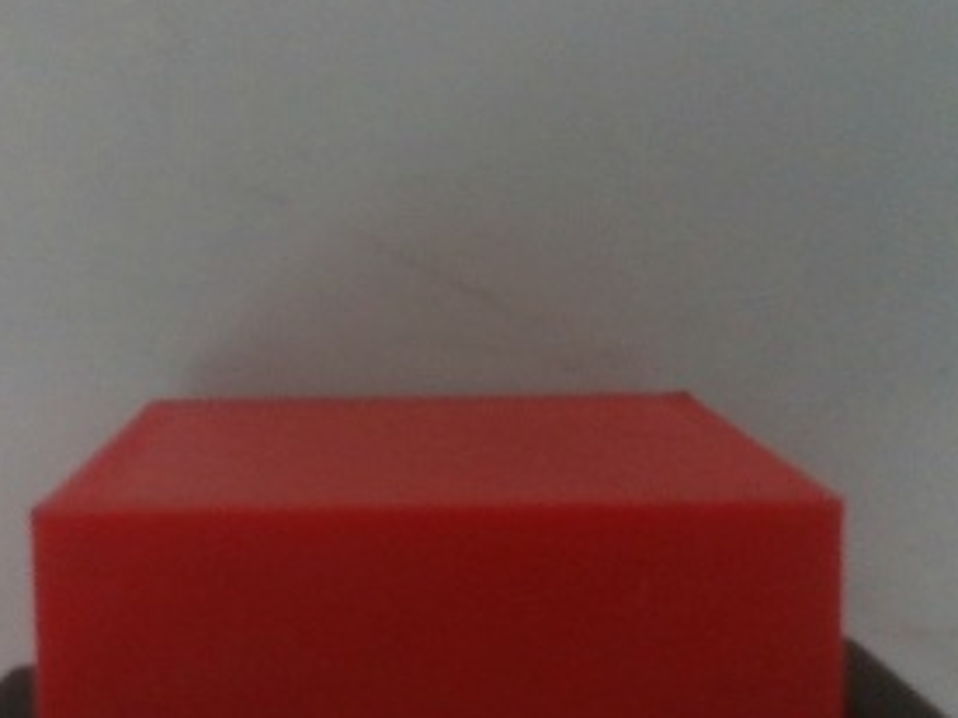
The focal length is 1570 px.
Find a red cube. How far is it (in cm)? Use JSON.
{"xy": [442, 622], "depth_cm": 9.9}
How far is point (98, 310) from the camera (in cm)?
15.0
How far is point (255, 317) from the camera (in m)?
0.151
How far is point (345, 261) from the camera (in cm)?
15.2
